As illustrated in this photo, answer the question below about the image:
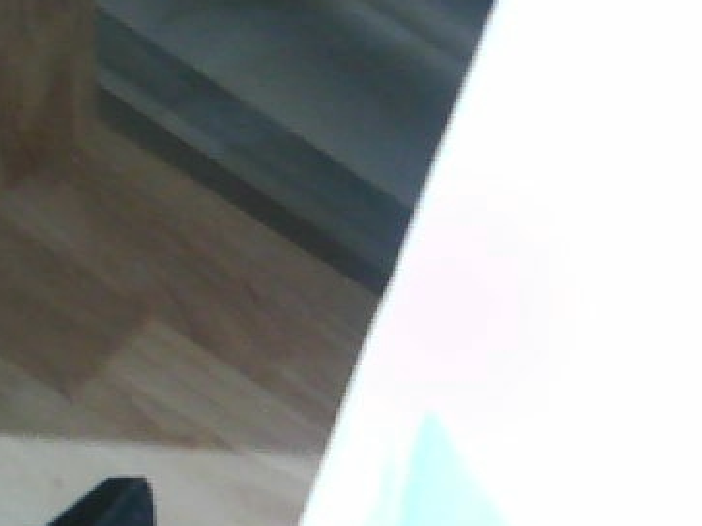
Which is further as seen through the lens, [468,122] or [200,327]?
[200,327]

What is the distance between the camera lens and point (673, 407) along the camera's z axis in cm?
8.4

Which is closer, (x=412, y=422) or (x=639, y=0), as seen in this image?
(x=639, y=0)

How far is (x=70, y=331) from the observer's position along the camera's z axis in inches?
23.10

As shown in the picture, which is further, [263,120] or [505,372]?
[263,120]

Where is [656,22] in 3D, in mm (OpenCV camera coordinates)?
(25, -19, 77)

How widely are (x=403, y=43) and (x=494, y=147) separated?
571 mm

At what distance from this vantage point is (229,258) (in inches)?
25.22

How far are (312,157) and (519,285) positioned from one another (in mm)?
628

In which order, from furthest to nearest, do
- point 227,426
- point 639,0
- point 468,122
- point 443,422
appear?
point 227,426, point 443,422, point 468,122, point 639,0

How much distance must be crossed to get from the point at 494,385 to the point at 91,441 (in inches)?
18.66

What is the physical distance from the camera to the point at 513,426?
0.358 ft

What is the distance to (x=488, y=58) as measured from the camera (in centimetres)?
9.4

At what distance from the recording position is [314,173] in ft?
2.387

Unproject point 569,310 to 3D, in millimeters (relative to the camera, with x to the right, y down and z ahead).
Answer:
(22, 5, 93)

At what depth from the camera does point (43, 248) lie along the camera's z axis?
617 mm

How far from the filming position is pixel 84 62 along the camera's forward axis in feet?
2.061

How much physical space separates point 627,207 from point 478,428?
0.142 ft

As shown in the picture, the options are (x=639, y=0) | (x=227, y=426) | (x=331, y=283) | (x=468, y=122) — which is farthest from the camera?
(x=331, y=283)

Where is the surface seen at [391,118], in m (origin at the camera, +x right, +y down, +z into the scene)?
(0.029, -0.102, 0.682)

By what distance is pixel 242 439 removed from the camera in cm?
56.8

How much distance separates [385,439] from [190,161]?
0.617 meters

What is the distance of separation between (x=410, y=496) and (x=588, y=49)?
79mm
